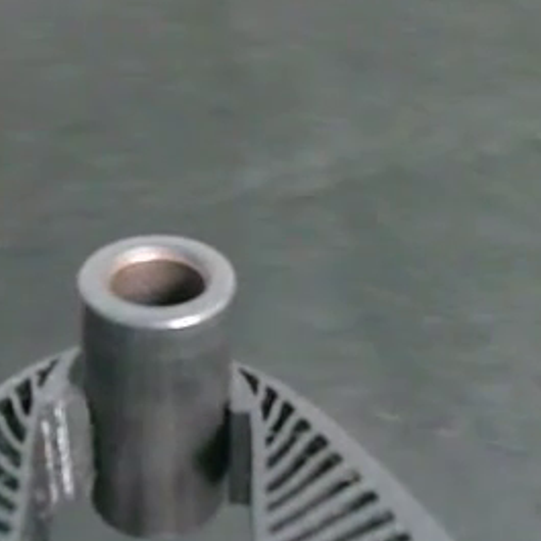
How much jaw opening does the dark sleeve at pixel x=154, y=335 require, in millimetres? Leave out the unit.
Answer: 20
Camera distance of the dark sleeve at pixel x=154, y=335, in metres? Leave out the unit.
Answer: 0.114
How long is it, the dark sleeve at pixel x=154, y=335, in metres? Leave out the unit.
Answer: 0.042
